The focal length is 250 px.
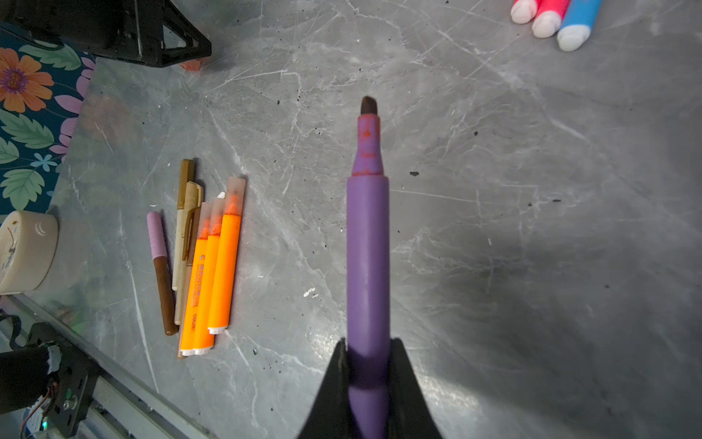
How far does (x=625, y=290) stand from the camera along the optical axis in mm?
121

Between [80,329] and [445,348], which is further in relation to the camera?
[80,329]

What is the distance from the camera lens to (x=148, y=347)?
0.26 m

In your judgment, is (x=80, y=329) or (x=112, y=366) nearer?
(x=112, y=366)

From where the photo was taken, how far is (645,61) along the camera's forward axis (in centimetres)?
13.5

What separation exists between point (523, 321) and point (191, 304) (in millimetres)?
266

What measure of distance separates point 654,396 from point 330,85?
274mm

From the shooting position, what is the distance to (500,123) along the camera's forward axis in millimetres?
160

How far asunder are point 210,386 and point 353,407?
22.4 cm

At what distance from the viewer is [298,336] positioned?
19.0 cm

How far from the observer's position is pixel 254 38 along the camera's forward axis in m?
0.29

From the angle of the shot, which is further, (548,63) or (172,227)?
(172,227)

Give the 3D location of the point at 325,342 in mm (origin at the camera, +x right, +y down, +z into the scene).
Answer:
(-30, 90, 180)

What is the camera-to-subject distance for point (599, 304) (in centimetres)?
12.4

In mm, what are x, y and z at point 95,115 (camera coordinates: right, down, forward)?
(-494, -163, 445)

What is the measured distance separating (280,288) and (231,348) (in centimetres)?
7.1

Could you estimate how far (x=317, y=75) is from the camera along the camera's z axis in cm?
23.5
